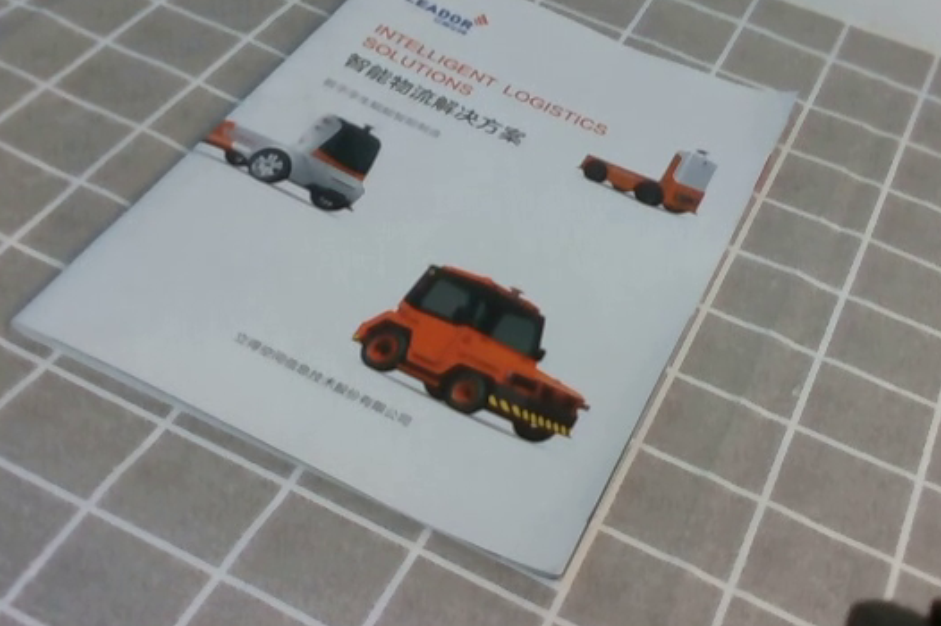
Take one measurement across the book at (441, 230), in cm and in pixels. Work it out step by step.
True size ≈ 21.4 cm
Opposite edges: (218, 124), (675, 342)
Size in the image = √((675 − 218)² + (342 − 124)²) = 506 px
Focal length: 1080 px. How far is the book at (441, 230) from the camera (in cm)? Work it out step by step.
Depth = focal length × true size / size in the image = 1080 × 21.4 / 506 = 45.7 cm
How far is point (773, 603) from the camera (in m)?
0.36
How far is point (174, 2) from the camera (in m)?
0.52
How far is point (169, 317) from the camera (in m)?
0.40
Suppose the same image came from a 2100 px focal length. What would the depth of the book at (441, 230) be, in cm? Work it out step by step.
Depth = focal length × true size / size in the image = 2100 × 21.4 / 506 = 88.8 cm
